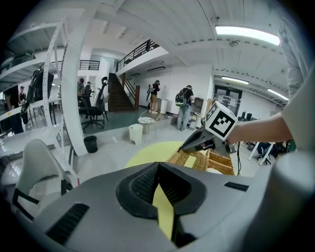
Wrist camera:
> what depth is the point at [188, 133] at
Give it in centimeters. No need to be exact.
253 cm
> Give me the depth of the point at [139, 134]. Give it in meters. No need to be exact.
1.59 m
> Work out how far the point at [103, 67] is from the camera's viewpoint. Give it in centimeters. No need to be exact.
218 cm
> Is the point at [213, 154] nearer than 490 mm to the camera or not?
Yes
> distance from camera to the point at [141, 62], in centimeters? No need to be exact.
278 cm
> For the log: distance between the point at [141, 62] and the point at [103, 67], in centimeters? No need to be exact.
168 cm
